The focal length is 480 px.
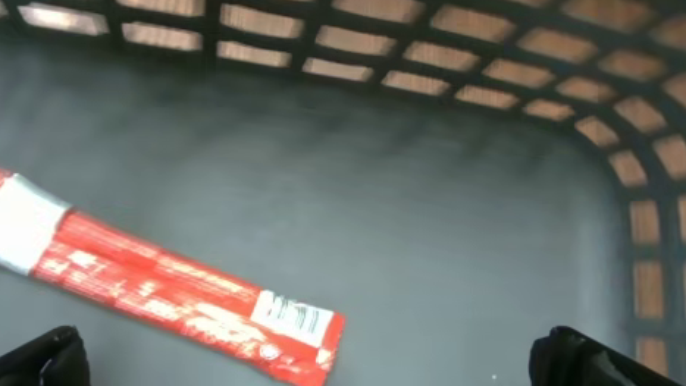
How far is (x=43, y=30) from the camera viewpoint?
175mm

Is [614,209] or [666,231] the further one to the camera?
[614,209]

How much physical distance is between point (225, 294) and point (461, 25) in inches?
5.46

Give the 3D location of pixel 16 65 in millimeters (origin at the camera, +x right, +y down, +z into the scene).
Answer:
(-131, -51, 183)

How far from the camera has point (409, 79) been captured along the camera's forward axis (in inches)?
8.17

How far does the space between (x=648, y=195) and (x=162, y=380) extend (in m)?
0.227

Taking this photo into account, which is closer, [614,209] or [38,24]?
[38,24]

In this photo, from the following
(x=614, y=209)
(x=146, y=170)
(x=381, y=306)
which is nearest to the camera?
(x=146, y=170)

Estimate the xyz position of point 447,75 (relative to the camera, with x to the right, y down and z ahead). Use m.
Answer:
(0.044, -0.050, 0.202)

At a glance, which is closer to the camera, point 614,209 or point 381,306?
point 381,306

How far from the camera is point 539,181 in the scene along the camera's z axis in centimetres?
24.7

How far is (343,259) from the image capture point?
0.706 ft

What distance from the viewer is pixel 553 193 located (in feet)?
0.812

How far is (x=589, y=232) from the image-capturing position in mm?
244

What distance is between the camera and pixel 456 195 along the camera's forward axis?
235 mm

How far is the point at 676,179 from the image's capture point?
0.213 m

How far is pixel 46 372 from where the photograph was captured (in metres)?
0.080

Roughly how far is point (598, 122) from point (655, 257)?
6.8cm

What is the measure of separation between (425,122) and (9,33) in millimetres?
181

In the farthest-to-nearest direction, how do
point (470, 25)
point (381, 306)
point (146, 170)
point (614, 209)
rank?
1. point (614, 209)
2. point (381, 306)
3. point (146, 170)
4. point (470, 25)

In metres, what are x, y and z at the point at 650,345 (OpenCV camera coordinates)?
(0.135, 0.067, 0.217)

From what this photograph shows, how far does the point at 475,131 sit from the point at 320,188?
0.277ft

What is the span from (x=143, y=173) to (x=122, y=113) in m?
0.027
